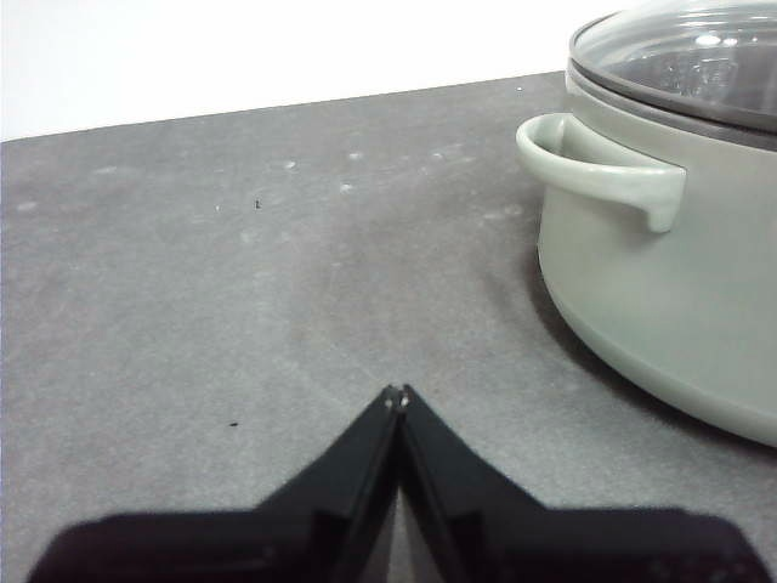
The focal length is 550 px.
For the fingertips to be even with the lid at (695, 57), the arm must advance 24 centimeters.
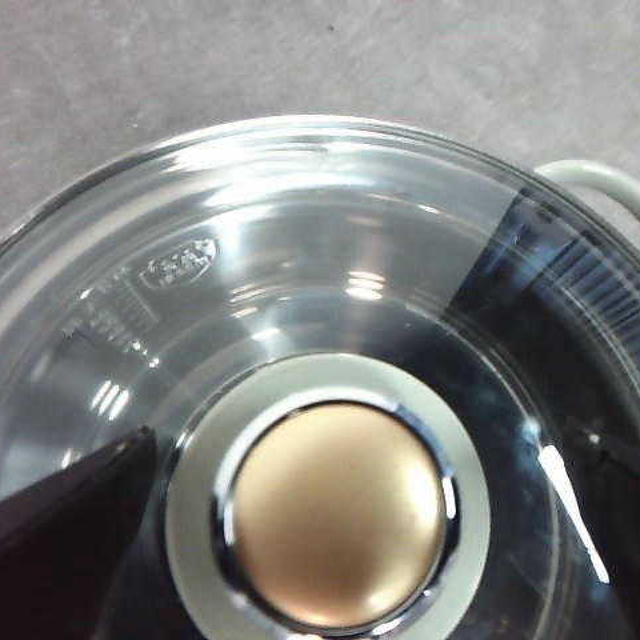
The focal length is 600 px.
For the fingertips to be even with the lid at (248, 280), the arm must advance 10 centimeters.
